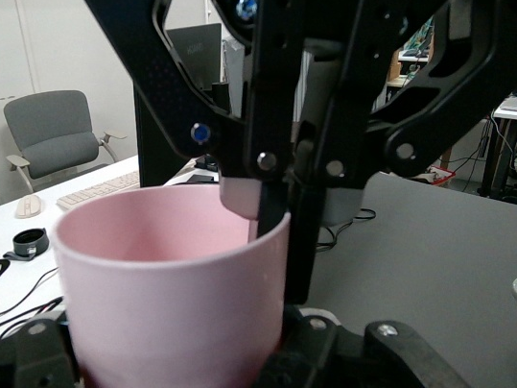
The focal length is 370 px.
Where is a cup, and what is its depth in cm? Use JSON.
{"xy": [172, 312], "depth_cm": 8.0}
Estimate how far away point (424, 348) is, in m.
0.098
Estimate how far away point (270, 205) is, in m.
0.104
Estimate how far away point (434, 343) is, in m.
0.571
